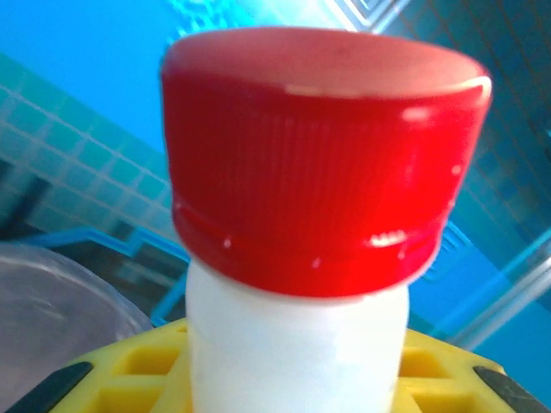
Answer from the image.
* **depth excess of the spot at pixel (547, 156) over the spot at pixel (107, 112) (m):** 0.222
* **depth excess of the spot at pixel (106, 335) over the spot at pixel (323, 356) (m):** 0.299
* **depth excess of the spot at pixel (536, 142) over the spot at pixel (29, 170) (m):** 0.192
* **camera depth of the spot at pixel (132, 22) (m):** 0.347
* **3D distance between the spot at pixel (536, 142) and the spot at pixel (107, 112) (m):** 0.679
